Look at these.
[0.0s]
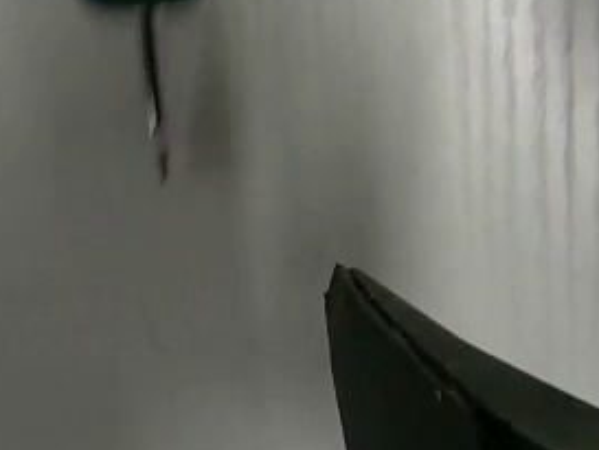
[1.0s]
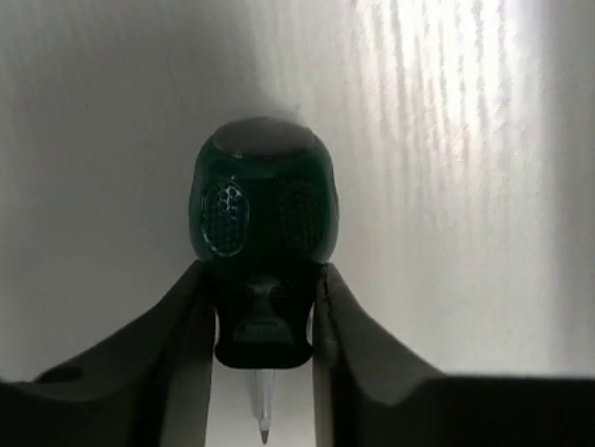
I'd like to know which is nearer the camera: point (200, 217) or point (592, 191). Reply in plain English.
That would be point (200, 217).
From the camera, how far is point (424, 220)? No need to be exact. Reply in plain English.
Looks like 15 cm.
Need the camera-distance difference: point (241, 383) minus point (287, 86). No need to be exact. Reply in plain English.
Point (241, 383) is farther by 3 cm.
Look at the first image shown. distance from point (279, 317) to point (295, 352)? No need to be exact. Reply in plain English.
Approximately 1 cm.
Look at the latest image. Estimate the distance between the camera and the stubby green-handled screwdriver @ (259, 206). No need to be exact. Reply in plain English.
Approximately 12 cm.
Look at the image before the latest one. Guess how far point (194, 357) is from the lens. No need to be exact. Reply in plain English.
Depth: 20 cm.
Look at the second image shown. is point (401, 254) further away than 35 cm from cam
nope
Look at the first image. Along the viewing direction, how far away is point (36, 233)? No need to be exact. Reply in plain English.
Close to 19 cm.
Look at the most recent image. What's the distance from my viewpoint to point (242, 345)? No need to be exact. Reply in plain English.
13 cm, roughly.
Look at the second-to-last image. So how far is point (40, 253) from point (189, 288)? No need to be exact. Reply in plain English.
It comes to 4 cm.
